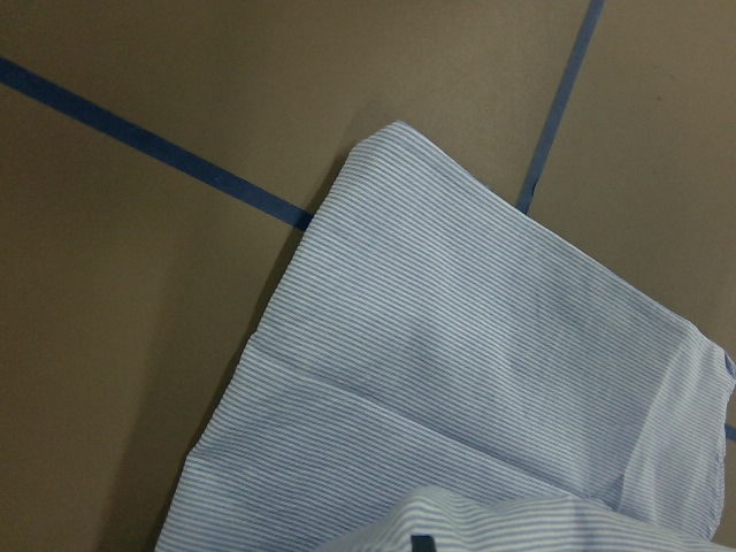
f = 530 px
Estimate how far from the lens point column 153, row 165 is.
0.245 m

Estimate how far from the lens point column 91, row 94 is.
0.236 m

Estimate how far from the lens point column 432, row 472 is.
0.297 m

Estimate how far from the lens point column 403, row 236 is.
0.286 m

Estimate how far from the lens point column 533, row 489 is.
0.322 m

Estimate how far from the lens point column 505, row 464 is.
0.314 m

